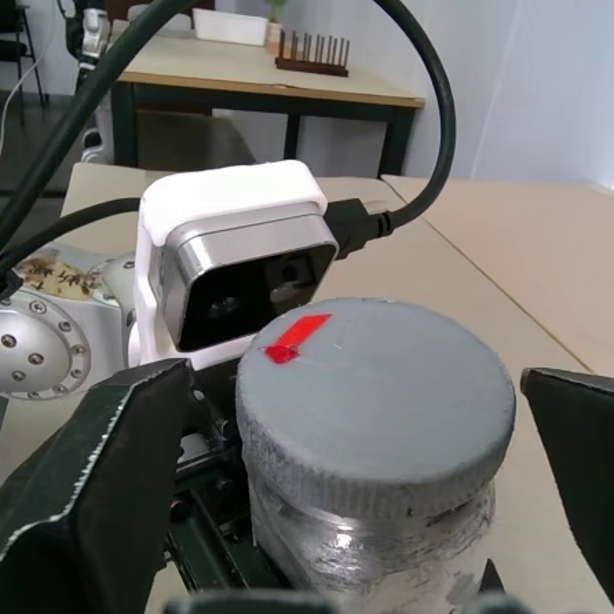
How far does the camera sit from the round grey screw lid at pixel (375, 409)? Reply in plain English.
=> The camera sees the round grey screw lid at pixel (375, 409) at a depth of 9.0 centimeters.
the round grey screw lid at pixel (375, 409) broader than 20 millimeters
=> yes
